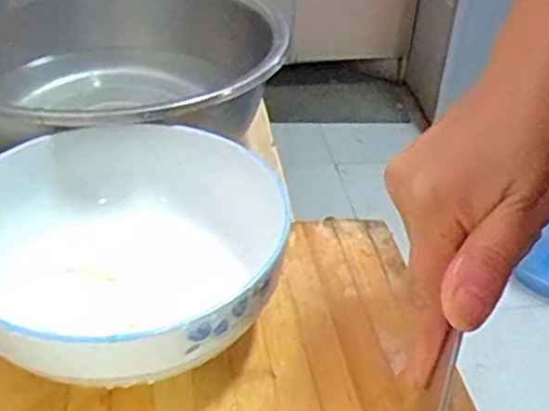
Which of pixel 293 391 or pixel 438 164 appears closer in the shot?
pixel 438 164

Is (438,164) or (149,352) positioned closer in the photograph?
(438,164)

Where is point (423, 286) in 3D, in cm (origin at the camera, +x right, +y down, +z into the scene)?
(5.5, 3.0, 24.8)

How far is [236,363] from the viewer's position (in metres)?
0.380

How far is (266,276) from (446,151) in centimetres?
12.7

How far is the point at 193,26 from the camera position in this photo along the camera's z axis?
0.654m

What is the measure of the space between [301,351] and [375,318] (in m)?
0.054

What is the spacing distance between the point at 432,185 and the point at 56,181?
0.265 meters

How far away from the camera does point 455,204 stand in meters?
0.238

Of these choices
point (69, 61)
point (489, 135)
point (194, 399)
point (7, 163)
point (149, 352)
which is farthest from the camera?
point (69, 61)

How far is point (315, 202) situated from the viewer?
5.984 ft

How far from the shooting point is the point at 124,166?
438 mm

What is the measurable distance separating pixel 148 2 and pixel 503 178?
1.616 ft

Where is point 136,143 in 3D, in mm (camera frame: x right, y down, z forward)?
(-88, -40, 436)

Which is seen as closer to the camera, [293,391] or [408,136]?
[293,391]

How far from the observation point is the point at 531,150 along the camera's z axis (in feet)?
0.777

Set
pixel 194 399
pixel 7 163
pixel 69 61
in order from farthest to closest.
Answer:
pixel 69 61 → pixel 7 163 → pixel 194 399

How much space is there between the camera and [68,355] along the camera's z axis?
11.85 inches

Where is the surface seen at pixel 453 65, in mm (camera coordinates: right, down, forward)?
(478, -374, 1803)

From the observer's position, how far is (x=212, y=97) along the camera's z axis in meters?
0.447

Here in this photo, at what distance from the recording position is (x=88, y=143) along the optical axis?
429mm

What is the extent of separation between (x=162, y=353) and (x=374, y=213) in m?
1.588

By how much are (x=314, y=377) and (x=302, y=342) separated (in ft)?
0.083
